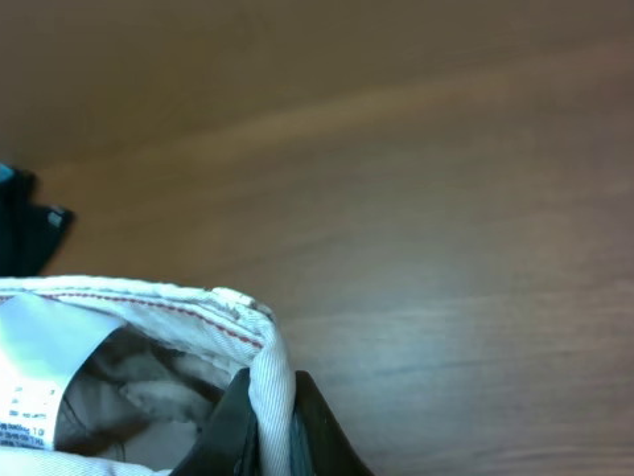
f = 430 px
am i right that the spot at 93,187 is further from camera than the spot at 355,58
Answer yes or no. Yes
Which is further into the scene, the spot at 444,402 or the spot at 7,257? spot at 7,257
Please tell me the depth of the spot at 336,160 as seen from the camera. I need it in centimetres. 67.9
What's the camera depth reading for the spot at 414,123, in centimetres? 67.7
Looking at this photo, what's the depth of the spot at 1,335, in centimetres? 15.9
I'd like to know the distance between the spot at 336,160 and the spot at 444,402. I need it in centimetres. 37.3
